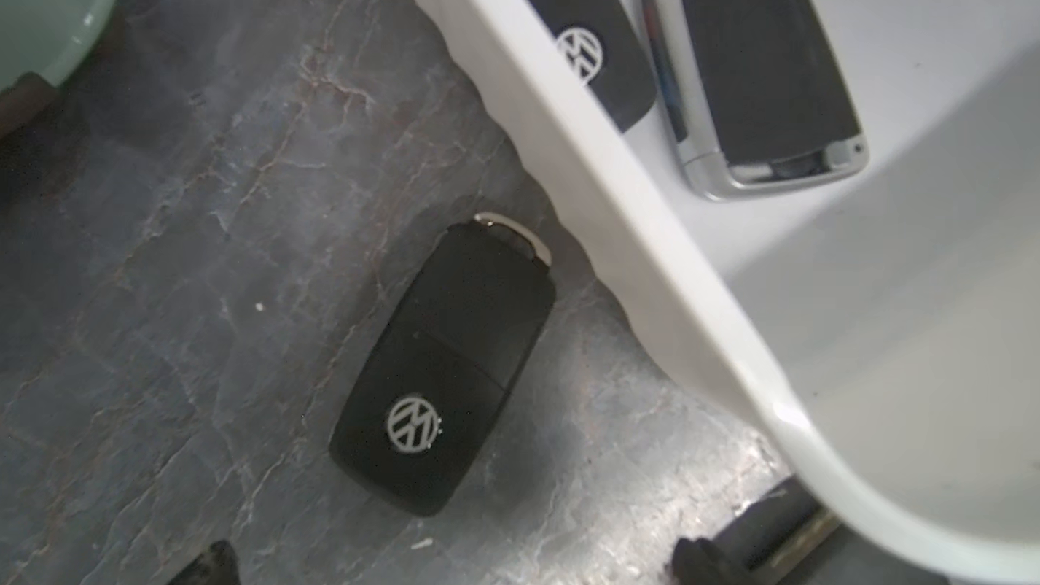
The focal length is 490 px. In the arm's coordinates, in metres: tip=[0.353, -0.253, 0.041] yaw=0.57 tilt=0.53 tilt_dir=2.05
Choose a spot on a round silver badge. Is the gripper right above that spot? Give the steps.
Round silver badge: at (412, 424)
Going straight down, the gripper lands at: (451, 498)
Gap right in the image ≈ -0.010 m
Gap up in the image ≈ 0.022 m
Image right, in the arm's axes = (cos(yaw), sin(yaw)) = (cos(0.57), sin(0.57)) = (0.842, 0.540)
Image up, in the arm's axes = (-sin(yaw), cos(yaw)) = (-0.540, 0.842)
Move = gap right × image right + gap up × image up = -0.010 × (0.842, 0.540) + 0.022 × (-0.540, 0.842) = (-0.020, 0.013) m
Target = tip + move = (0.353, -0.253) + (-0.020, 0.013) = (0.333, -0.240) m
Distance to move = √((-0.020)² + 0.013²) = 0.024 m
Lined up (within 0.02 m)? 0.024 ≥ 0.02, so no
